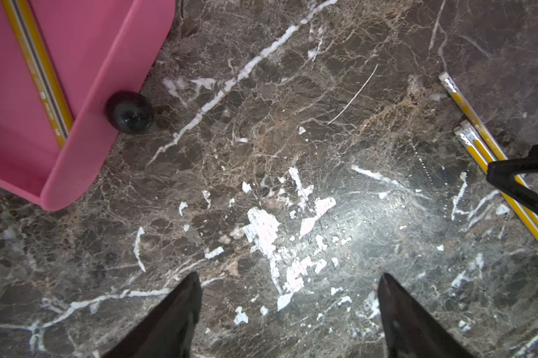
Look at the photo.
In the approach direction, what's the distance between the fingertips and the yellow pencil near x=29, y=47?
12.1 cm

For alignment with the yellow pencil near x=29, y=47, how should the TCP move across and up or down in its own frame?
left: 19.3 cm and up: 8.4 cm

